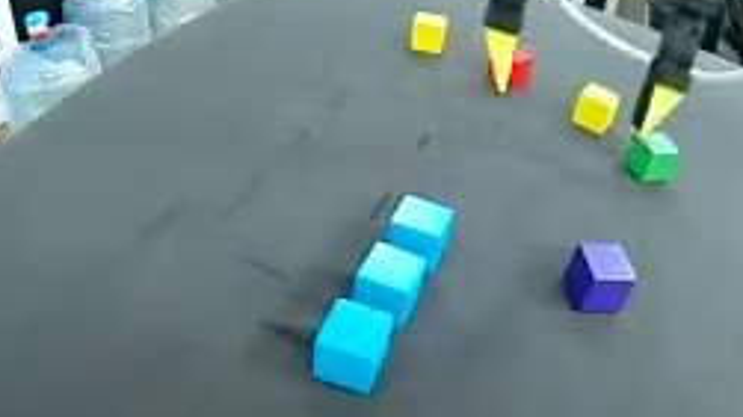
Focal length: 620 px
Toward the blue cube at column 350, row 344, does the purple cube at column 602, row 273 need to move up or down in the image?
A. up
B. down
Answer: B
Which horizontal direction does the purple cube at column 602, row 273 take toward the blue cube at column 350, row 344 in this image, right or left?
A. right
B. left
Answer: B
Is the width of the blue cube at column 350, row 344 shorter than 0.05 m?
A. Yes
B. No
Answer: A
